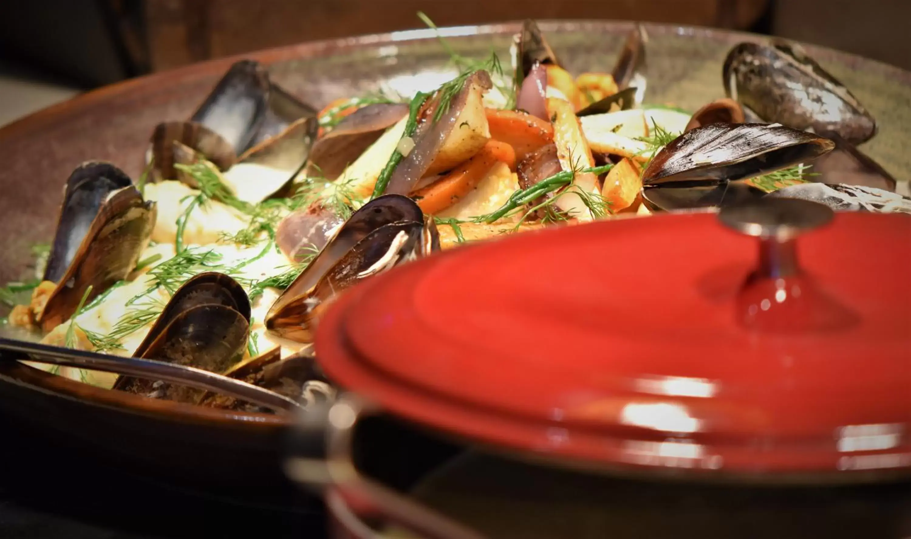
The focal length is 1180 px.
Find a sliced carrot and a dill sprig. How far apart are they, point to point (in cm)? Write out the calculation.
Sliced carrot: pixel (463, 178), depth: about 40.3 cm
Dill sprig: pixel (546, 190), depth: about 39.5 cm
Offset across the image: about 2.8 cm
Depth offset = 40.3 - 39.5 = 0.8 cm
Straight-line distance = sqrt(offset across the image^2 + depth offset^2) = sqrt(2.8^2 + 0.8^2) = 2.9 cm
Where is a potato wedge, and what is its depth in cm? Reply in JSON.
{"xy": [572, 157], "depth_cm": 40.9}
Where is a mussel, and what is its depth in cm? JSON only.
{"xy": [724, 163], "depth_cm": 36.3}
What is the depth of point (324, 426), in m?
0.238
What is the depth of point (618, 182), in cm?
40.0
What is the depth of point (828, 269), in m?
0.251
